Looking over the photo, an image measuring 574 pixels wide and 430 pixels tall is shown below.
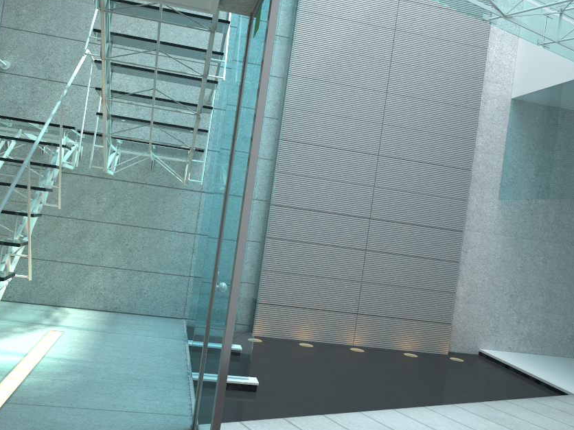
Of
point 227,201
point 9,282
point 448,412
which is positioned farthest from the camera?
point 9,282

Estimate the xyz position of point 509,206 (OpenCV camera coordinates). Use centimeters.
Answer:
(235, -9, 639)

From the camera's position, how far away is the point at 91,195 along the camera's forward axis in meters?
5.58

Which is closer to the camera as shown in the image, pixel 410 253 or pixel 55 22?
pixel 55 22

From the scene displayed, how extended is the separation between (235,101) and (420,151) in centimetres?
316

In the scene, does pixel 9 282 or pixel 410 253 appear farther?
pixel 410 253

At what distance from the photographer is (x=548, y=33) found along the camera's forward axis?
467cm

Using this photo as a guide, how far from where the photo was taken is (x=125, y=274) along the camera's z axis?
565 cm

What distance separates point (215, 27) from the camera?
3.52 meters

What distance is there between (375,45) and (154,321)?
333cm

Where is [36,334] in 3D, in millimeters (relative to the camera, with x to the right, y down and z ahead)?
(-1805, 861, 4428)

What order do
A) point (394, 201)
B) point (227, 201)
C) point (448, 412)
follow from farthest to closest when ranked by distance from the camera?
point (394, 201)
point (448, 412)
point (227, 201)

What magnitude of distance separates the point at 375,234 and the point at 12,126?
3363mm

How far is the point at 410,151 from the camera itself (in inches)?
235

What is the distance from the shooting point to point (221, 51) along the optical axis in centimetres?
462

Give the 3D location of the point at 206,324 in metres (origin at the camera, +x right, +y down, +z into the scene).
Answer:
(-0.39, 0.53, 2.96)

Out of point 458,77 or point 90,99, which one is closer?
point 90,99

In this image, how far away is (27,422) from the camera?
2.78m

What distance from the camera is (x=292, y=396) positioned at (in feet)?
12.9

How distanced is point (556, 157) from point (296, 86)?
8.09 feet

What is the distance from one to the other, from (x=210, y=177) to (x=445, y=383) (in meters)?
2.48

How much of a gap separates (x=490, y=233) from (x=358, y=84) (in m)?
2.11

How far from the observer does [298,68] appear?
18.9ft
